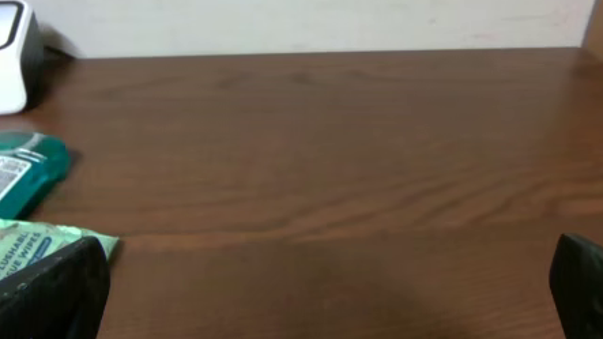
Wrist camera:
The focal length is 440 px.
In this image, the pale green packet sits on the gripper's left.
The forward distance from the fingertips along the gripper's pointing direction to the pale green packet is 5.5 inches.
